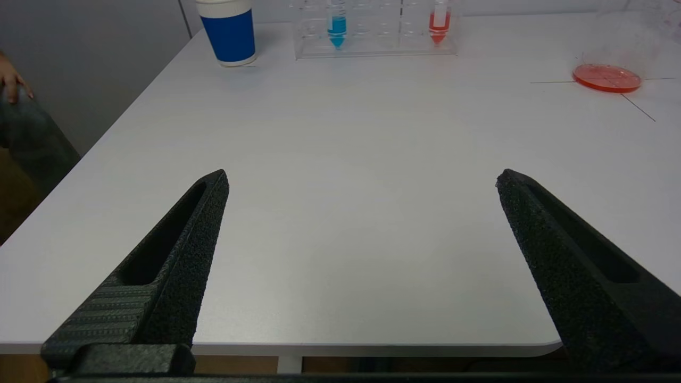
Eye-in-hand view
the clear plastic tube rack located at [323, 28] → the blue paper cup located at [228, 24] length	13.5 cm
